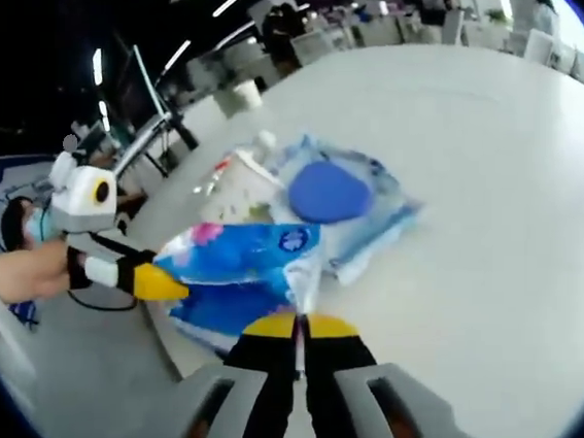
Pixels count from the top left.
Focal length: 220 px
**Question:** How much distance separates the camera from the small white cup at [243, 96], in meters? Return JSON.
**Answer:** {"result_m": 0.609}

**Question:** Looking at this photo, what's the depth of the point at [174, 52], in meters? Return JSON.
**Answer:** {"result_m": 3.185}

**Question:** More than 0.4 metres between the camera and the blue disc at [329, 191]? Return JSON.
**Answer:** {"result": false}

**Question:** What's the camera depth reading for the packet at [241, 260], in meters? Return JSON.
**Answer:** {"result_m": 0.166}

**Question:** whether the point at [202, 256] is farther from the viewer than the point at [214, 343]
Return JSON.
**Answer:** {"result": true}

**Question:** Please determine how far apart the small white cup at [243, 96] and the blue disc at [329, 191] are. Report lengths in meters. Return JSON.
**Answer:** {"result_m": 0.563}

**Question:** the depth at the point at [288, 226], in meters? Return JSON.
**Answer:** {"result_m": 0.166}

